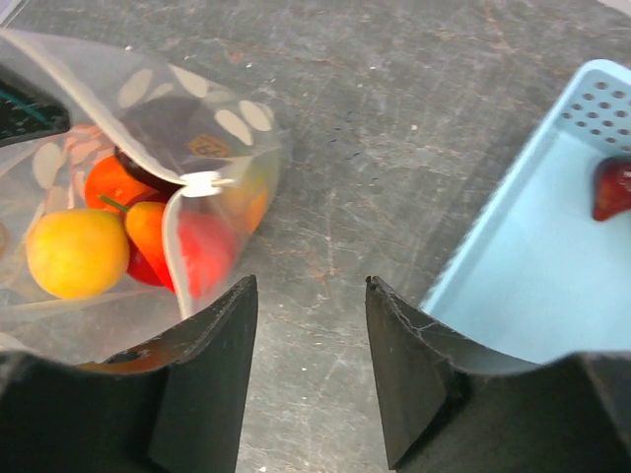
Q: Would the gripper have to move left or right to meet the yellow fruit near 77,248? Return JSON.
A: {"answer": "left"}
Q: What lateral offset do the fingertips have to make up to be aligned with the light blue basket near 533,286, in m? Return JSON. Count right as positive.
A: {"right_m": 0.205}
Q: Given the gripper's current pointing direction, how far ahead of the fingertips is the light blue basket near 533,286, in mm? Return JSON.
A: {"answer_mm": 106}
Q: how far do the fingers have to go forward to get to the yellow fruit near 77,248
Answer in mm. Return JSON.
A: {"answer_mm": 67}
